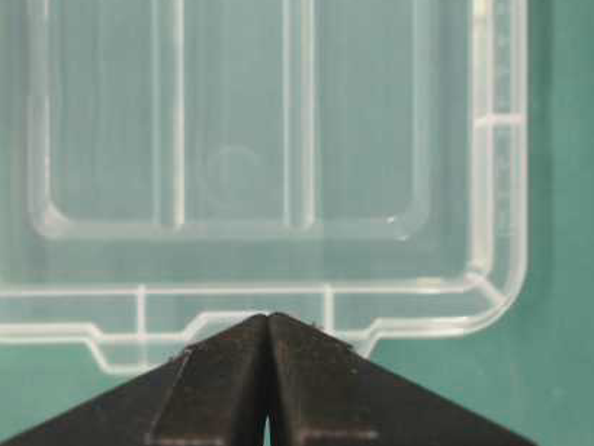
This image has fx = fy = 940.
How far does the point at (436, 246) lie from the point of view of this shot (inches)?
12.5 in

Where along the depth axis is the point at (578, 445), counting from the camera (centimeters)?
32.3 cm

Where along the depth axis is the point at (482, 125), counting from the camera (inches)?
12.5 in

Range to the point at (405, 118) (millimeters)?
317 mm

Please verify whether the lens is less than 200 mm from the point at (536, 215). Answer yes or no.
no

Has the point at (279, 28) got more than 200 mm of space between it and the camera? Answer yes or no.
yes

